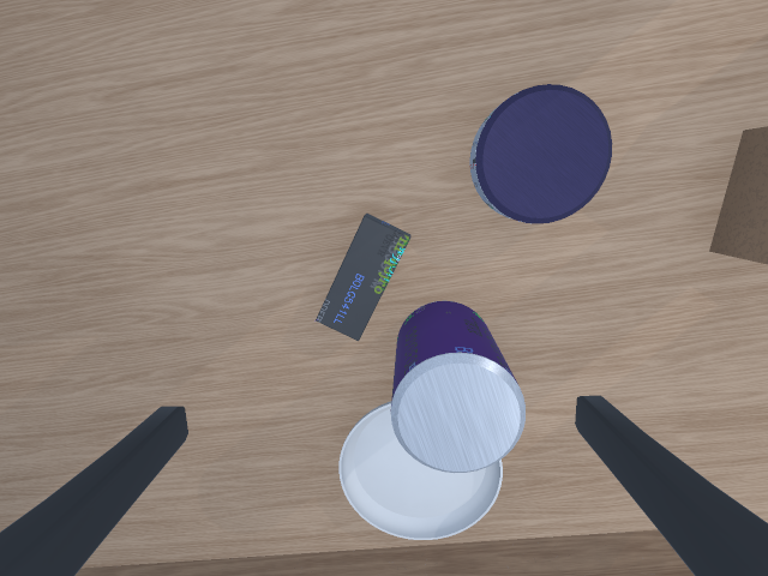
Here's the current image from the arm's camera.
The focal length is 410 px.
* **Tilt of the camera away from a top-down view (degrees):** 15
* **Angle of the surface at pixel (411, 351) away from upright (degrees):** 0
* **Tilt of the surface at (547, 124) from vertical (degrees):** 90
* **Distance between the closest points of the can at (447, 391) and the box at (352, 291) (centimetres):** 2.5
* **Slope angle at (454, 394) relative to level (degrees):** 0
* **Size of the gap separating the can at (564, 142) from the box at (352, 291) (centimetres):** 5.6
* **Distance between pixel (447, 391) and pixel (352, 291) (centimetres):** 11.3
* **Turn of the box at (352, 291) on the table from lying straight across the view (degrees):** 64
